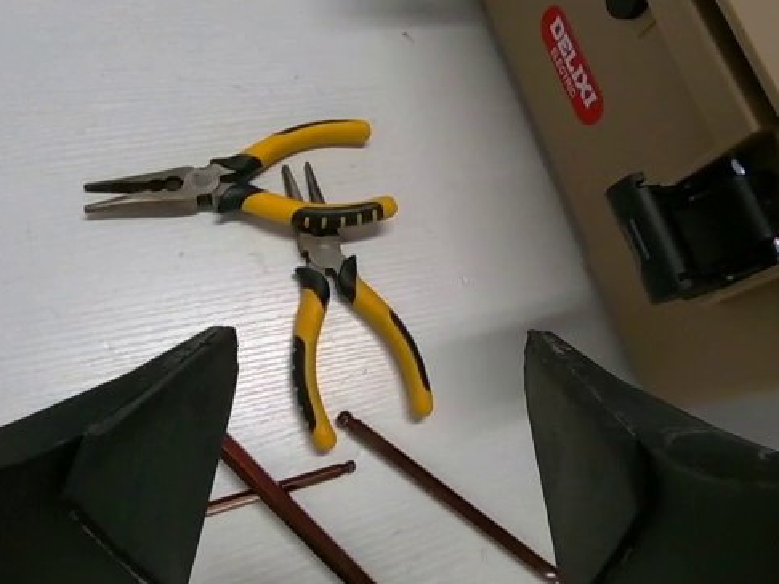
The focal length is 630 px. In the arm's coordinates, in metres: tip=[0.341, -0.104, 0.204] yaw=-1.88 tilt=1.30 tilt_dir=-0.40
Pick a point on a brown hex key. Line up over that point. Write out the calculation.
Brown hex key: pixel (364, 433)
Where the gripper would land: (275, 447)
Gap right in the image: about 0.045 m
Gap up in the image: about 0.008 m
Image right, in the arm's axes = (cos(yaw), sin(yaw)) = (cos(-1.88), sin(-1.88)) = (-0.304, -0.953)
Image up, in the arm's axes = (-sin(yaw), cos(yaw)) = (0.953, -0.304)
Move = gap right * image right + gap up * image up = 0.045 * (-0.304, -0.953) + 0.008 * (0.953, -0.304) = (-0.006, -0.045) m
New position = tip + move = (0.341, -0.104) + (-0.006, -0.045) = (0.335, -0.149) m
Distance to move = sqrt((-0.006)^2 + (-0.045)^2) = 0.045 m
Already lined up (within 0.02 m)? 0.045 >= 0.02, so no
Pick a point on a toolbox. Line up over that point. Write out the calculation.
Toolbox: pixel (712, 40)
Where the gripper would land: (275, 447)
Gap right in the image: about 0.142 m
Gap up in the image: about 0.143 m
Image right, in the arm's axes = (cos(yaw), sin(yaw)) = (cos(-1.88), sin(-1.88)) = (-0.304, -0.953)
Image up, in the arm's axes = (-sin(yaw), cos(yaw)) = (0.953, -0.304)
Move = gap right * image right + gap up * image up = 0.142 * (-0.304, -0.953) + 0.143 * (0.953, -0.304) = (0.093, -0.179) m
New position = tip + move = (0.341, -0.104) + (0.093, -0.179) = (0.434, -0.283) m
Distance to move = sqrt(0.093^2 + (-0.179)^2) = 0.202 m
Already lined up (within 0.02 m)? 0.202 >= 0.02, so no
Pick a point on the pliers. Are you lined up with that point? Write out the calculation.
Pliers: pixel (321, 249)
Where the gripper would land: (275, 447)
Gap right in the image: about 0.016 m
Gap up in the image: about 0.106 m
Image right, in the arm's axes = (cos(yaw), sin(yaw)) = (cos(-1.88), sin(-1.88)) = (-0.304, -0.953)
Image up, in the arm's axes = (-sin(yaw), cos(yaw)) = (0.953, -0.304)
Move = gap right * image right + gap up * image up = 0.016 * (-0.304, -0.953) + 0.106 * (0.953, -0.304) = (0.096, -0.047) m
New position = tip + move = (0.341, -0.104) + (0.096, -0.047) = (0.437, -0.151) m
Distance to move = sqrt(0.096^2 + (-0.047)^2) = 0.107 m
Lined up (within 0.02 m)? 0.107 >= 0.02, so no
